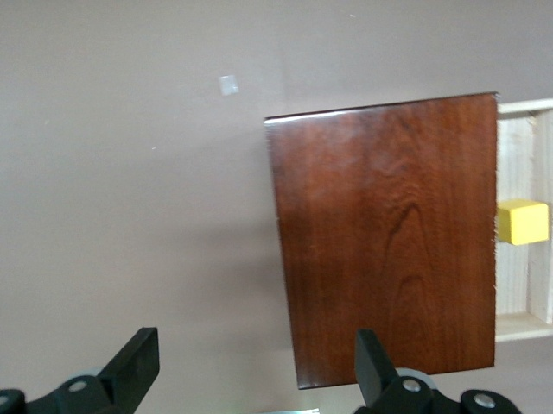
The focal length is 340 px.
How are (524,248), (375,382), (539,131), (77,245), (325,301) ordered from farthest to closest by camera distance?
1. (77,245)
2. (524,248)
3. (539,131)
4. (325,301)
5. (375,382)

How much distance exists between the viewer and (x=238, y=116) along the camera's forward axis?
56.2cm

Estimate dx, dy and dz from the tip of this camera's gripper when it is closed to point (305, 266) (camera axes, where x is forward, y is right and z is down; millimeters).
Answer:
(231, 41, 4)

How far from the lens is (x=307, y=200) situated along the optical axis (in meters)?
0.379

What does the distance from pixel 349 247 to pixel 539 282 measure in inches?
12.50

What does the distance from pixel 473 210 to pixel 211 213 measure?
1.320 ft

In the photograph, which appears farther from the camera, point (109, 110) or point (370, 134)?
point (109, 110)

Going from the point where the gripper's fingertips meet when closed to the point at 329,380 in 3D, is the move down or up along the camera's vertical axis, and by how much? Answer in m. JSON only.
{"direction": "down", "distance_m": 0.157}

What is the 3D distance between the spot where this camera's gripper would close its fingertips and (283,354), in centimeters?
53.0

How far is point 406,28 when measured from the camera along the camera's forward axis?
538 millimetres

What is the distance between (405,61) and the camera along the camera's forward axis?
1.798 feet

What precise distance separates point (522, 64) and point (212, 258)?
2.040 ft

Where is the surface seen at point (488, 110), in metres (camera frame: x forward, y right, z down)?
(0.363, 0.229, -0.109)

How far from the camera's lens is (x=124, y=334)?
2.085 feet

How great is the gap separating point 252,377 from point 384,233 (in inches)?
17.36

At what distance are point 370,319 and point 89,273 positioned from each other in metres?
0.504

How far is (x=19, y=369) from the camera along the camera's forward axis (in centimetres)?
64.6

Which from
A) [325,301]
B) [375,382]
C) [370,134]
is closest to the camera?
[375,382]

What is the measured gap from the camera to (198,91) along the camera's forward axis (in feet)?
1.814

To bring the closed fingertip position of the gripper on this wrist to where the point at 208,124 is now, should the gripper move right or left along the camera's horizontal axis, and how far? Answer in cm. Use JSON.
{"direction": "left", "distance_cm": 10.8}

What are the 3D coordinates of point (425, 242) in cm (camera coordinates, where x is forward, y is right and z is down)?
(39.1, 17.2, 3.8)

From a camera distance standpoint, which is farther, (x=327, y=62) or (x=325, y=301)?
(x=327, y=62)

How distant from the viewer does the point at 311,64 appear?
54.7 cm

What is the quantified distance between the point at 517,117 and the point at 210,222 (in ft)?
1.618

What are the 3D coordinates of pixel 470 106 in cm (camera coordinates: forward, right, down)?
(36.2, 20.8, -11.4)

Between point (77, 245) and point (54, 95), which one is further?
point (77, 245)

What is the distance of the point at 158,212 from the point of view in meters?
0.592
